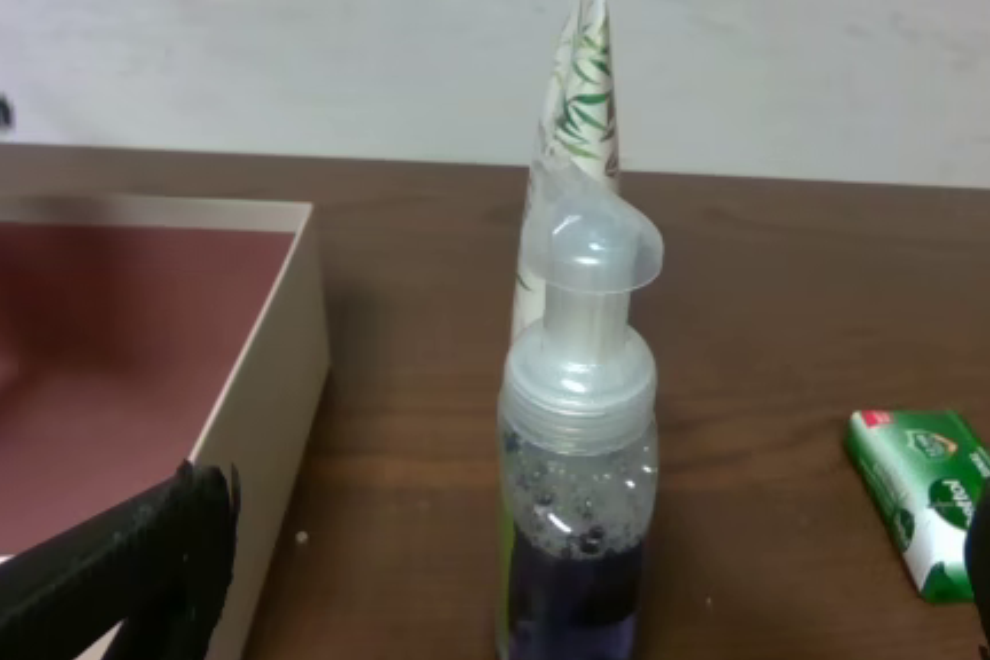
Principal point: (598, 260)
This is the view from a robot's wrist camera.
Relative to the gripper's fingertips, what are the x, y and z of the green packet? Camera axes x right, y down, z forward; units millimeters.

(138, 49, 226)

Assuming camera axes x right, y down, z forward, what's the position vector of the bottle with respect to the gripper fingertips, in millimeters?

(-5, 0, 89)

